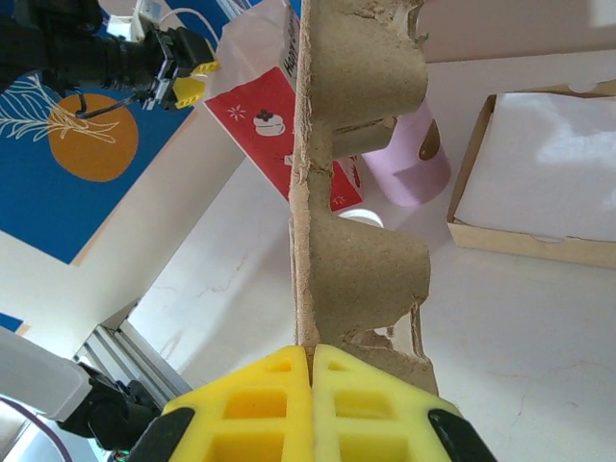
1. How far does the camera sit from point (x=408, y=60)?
12.4cm.
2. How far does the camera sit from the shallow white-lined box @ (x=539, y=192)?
43.0cm.
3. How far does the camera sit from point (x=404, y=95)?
12.7cm.
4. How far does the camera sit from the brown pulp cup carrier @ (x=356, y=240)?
11.1cm.
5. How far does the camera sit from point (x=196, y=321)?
64.5cm.
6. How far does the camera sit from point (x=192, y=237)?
79.2cm.
